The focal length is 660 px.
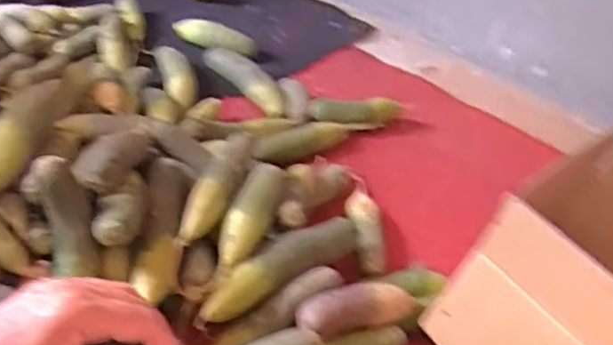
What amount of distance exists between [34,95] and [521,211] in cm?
67.3

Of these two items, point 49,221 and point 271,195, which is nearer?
point 49,221

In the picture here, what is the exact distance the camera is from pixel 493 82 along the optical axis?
153.5cm

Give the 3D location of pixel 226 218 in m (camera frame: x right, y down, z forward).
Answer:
(-0.112, 0.064, 0.907)

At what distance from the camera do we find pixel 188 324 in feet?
2.78

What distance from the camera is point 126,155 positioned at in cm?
89.8

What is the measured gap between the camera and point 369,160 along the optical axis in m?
1.29

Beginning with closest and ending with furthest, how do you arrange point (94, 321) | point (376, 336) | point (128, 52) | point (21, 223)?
1. point (94, 321)
2. point (21, 223)
3. point (376, 336)
4. point (128, 52)

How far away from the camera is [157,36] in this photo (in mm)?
1375

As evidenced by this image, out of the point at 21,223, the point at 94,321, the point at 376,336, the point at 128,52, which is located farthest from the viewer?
the point at 128,52

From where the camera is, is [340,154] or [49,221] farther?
[340,154]

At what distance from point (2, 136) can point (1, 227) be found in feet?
0.38

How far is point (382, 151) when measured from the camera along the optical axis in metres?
1.30

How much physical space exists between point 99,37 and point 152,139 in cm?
40.1

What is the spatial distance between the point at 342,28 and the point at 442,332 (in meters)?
0.88

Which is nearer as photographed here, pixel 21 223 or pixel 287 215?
pixel 21 223

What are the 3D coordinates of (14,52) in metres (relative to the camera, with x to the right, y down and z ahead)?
(-0.560, -0.231, 1.243)

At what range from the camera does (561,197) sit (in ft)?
3.43

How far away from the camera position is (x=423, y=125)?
1333 mm

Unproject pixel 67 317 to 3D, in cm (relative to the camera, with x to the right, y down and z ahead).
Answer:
(-12.2, 7.4, 32.6)

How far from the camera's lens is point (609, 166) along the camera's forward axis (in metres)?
1.00

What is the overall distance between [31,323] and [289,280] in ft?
2.03

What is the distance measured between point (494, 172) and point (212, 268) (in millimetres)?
655
